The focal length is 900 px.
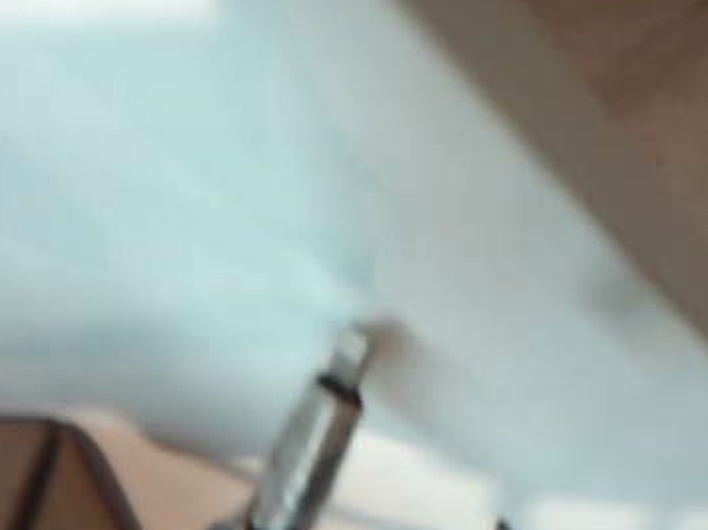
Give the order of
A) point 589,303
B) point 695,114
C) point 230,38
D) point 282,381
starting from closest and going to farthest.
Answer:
point 230,38
point 589,303
point 282,381
point 695,114

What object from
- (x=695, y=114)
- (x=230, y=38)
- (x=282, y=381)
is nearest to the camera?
(x=230, y=38)

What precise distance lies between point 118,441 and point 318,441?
4.6 cm

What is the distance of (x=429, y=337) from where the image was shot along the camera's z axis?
0.125 metres

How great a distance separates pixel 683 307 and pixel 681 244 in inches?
0.41

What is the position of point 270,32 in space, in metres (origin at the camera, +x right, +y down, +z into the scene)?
(-0.008, -0.023, 0.089)

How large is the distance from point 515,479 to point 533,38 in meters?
0.080

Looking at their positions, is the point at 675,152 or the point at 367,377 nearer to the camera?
the point at 367,377

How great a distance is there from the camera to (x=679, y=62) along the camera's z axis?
1005 mm

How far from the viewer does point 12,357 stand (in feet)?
0.459

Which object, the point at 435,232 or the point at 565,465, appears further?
the point at 565,465

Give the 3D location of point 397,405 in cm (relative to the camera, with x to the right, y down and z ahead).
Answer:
(0.7, 2.1, 13.9)

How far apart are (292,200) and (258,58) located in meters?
0.020

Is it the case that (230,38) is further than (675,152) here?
No

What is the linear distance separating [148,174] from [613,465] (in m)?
0.088

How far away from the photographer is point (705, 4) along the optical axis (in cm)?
94.4

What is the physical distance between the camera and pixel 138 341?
133 mm

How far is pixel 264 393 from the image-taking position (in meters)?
0.140

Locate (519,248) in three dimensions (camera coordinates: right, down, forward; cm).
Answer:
(2.0, -0.2, 10.9)

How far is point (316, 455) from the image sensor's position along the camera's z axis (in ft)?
0.409

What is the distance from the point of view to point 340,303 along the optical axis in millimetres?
121

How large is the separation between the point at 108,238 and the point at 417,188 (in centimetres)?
4.0

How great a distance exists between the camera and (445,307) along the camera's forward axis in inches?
4.70
